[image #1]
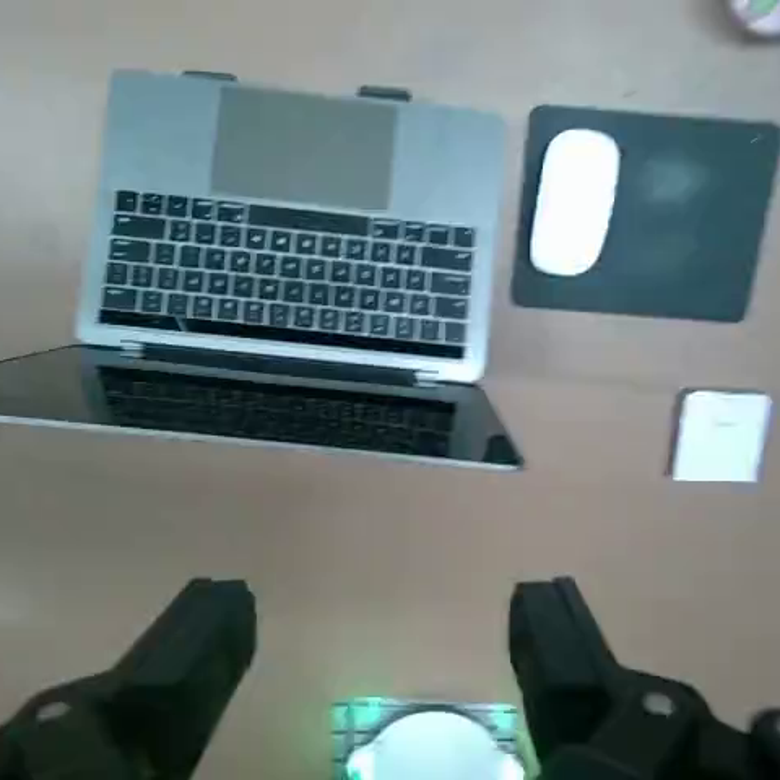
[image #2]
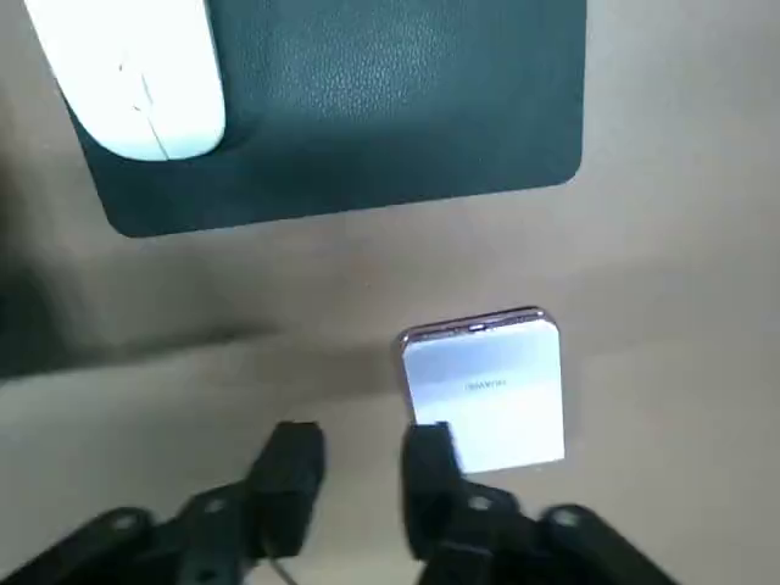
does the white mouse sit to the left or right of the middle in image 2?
left
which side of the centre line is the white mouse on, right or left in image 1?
right
